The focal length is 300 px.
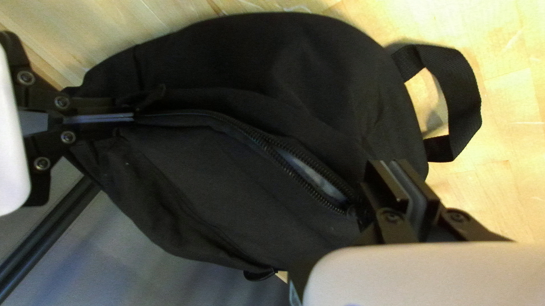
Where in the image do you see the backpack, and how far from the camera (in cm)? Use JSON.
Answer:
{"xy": [329, 68], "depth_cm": 20.7}

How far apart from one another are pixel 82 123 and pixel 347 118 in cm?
17.8

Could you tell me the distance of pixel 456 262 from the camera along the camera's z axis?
7.6cm

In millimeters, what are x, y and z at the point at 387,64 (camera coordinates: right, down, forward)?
(87, -72, 223)

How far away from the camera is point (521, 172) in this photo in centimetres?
28.8

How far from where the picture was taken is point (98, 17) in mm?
321

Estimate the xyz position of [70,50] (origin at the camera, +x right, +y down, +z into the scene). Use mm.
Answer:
(-251, -139, 377)

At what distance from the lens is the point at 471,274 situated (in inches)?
2.85

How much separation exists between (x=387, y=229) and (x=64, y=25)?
412mm

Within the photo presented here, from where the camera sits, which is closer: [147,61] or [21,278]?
[147,61]

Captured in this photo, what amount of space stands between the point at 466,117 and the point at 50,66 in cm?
50.7

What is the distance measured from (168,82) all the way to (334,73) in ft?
0.456

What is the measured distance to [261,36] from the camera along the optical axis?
22.5 centimetres

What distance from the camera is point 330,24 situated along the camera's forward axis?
21.5 cm

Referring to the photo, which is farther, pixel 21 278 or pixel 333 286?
pixel 21 278

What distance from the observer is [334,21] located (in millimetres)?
215

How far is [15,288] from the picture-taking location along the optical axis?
525mm

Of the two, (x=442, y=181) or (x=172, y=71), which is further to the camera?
(x=442, y=181)
